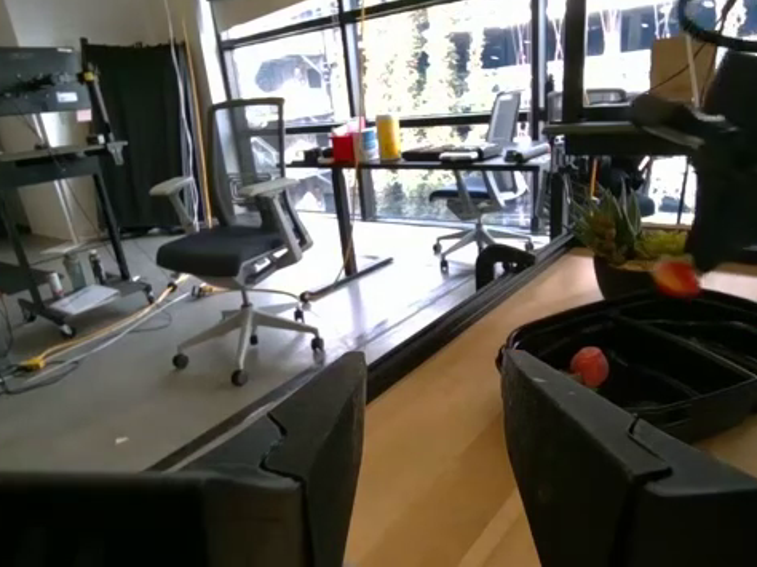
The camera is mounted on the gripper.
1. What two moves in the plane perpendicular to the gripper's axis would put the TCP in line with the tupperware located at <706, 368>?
Right 23.2 cm, down 13.9 cm.
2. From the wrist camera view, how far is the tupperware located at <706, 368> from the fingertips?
Roughly 36.9 cm.
